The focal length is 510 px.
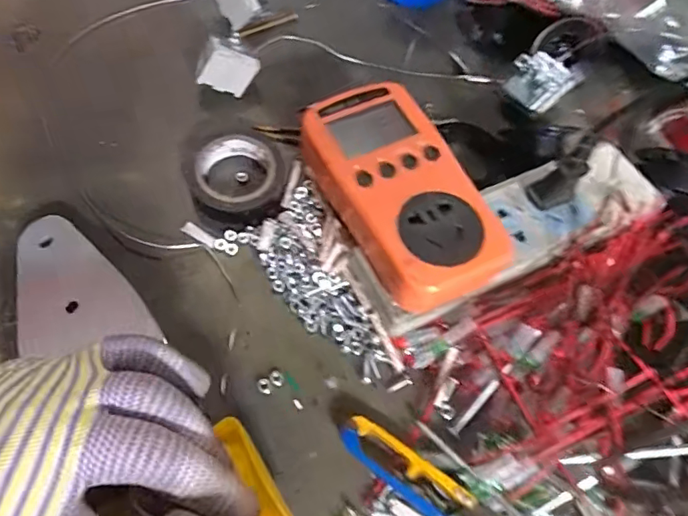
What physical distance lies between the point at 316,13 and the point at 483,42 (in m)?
0.135

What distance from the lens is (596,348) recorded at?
28.2 cm

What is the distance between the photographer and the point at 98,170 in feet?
1.059

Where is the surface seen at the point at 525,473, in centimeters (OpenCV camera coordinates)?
(8.4, 10.1, 26.6)

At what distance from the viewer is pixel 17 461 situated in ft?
0.581

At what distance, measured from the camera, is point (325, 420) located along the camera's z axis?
28.4cm

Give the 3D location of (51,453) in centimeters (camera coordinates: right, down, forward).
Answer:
(-10.7, 7.1, 18.1)

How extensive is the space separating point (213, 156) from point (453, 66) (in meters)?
0.199

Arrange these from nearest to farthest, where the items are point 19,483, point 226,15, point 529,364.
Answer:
1. point 19,483
2. point 529,364
3. point 226,15

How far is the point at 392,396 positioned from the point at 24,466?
7.13 inches

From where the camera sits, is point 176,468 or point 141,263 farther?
point 141,263

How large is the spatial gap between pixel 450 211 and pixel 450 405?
106 millimetres

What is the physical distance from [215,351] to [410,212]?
132mm

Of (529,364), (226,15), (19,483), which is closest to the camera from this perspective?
(19,483)

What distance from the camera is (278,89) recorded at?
0.361 meters

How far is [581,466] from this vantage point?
0.884ft

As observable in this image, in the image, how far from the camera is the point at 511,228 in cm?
30.8

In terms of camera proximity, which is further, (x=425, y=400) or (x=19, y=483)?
(x=425, y=400)

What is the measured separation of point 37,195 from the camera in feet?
1.018

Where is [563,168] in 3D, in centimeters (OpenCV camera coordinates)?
(11.6, -4.9, 28.7)

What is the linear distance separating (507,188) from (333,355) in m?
0.144

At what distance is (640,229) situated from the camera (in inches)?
12.41

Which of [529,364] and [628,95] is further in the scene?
[628,95]
